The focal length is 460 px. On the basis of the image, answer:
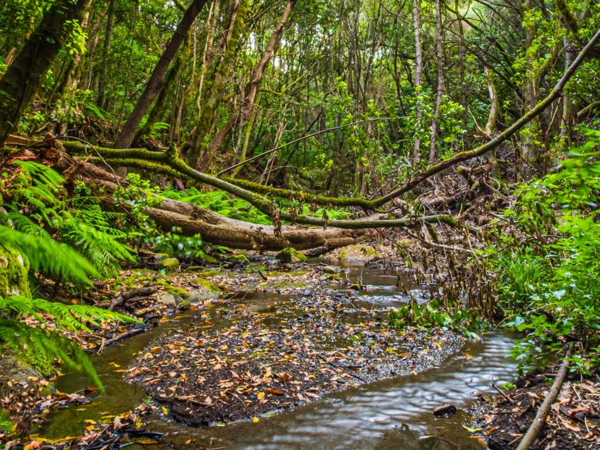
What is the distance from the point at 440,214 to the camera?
5.49 m

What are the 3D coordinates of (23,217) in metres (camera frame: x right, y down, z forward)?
(-1.78, -0.05, 3.13)

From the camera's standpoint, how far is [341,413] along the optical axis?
3675 mm

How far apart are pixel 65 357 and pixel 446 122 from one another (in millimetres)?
7548

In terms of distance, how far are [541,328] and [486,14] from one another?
20137 mm

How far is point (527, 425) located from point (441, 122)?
6335 millimetres

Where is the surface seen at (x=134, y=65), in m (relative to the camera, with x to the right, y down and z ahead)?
(-5.29, -5.17, 15.32)

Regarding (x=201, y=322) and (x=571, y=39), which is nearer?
(x=201, y=322)

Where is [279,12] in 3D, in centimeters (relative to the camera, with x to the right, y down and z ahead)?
(-60, -713, 1550)

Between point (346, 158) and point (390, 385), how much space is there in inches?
732

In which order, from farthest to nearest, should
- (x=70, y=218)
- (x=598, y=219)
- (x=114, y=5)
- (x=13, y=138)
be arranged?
(x=114, y=5), (x=13, y=138), (x=70, y=218), (x=598, y=219)

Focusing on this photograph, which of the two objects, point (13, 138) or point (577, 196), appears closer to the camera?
point (577, 196)

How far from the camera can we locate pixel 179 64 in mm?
10661

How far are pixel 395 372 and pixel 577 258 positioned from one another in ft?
6.51

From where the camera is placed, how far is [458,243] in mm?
5207

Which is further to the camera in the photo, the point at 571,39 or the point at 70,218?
the point at 571,39

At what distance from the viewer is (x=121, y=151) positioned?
6.19 m

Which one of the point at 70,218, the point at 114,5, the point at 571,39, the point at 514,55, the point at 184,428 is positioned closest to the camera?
the point at 184,428

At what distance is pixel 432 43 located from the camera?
17.7 m

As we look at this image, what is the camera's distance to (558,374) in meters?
3.53

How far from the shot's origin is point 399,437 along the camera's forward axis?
327 cm

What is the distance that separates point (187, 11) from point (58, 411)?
6013 millimetres

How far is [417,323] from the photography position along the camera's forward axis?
5250 mm
